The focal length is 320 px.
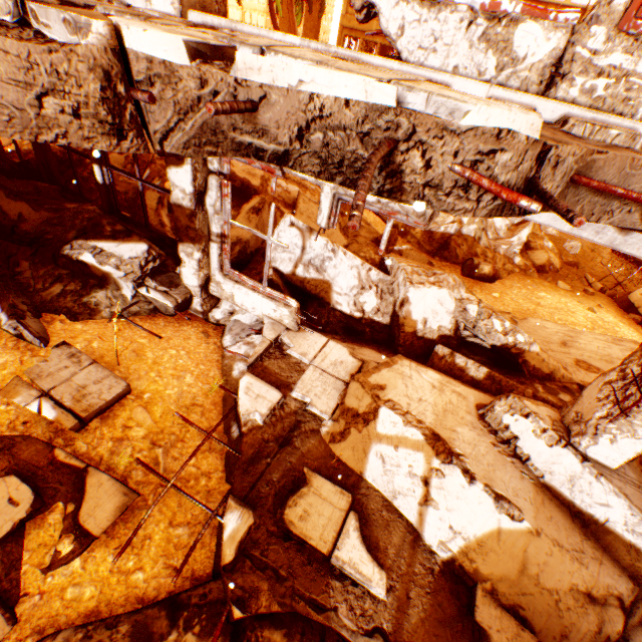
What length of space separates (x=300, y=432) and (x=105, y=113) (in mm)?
3001

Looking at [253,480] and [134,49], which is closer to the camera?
[134,49]

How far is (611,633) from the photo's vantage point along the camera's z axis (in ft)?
7.93

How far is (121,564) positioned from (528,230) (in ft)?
41.2

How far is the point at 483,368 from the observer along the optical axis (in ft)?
14.8

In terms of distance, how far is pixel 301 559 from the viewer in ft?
8.37

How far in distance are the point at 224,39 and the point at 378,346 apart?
446 centimetres

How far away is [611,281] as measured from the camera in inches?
452

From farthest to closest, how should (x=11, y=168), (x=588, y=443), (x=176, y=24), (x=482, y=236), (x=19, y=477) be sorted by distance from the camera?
(x=482, y=236), (x=11, y=168), (x=588, y=443), (x=19, y=477), (x=176, y=24)

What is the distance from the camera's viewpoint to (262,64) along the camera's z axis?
3.51ft

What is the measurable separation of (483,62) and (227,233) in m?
3.07

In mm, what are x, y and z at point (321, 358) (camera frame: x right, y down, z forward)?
(6, 483, 4121)

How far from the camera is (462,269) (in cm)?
891

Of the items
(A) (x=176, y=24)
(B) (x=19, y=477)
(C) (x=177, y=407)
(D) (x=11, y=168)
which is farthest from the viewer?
(D) (x=11, y=168)

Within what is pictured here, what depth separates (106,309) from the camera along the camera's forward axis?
4305 mm

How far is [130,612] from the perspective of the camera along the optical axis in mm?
2553

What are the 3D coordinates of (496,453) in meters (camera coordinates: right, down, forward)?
(1.83, 1.39, 3.35)

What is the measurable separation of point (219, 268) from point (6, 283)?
2.45m

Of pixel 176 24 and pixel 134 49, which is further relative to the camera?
pixel 176 24

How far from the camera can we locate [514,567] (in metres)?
2.62

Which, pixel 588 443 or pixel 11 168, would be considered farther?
pixel 11 168

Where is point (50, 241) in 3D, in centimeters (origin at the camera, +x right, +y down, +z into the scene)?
(-366, -108, 434)

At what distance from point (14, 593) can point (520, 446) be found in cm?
461
